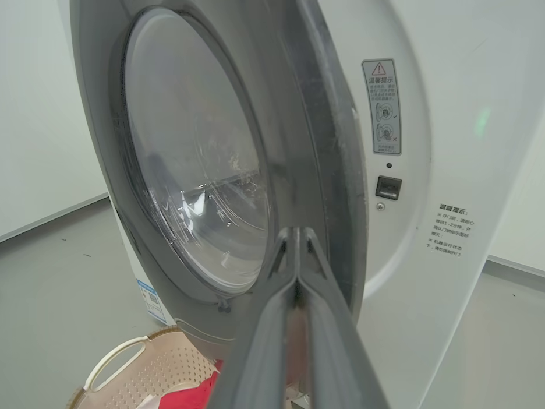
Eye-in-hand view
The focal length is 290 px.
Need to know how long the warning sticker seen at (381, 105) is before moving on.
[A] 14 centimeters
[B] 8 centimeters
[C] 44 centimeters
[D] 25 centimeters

B

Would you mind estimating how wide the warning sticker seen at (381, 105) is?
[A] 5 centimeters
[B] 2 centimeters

B

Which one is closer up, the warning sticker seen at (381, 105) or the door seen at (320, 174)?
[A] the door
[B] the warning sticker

A

